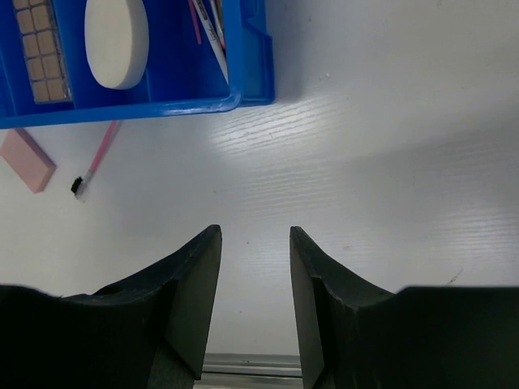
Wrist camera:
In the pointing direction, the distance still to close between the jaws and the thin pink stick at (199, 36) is 20.4 centimeters.
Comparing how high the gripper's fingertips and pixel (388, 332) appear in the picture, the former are higher.
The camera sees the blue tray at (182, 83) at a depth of 28.4 centimeters.
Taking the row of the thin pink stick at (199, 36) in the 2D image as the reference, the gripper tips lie below it.
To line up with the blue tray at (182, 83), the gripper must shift left.
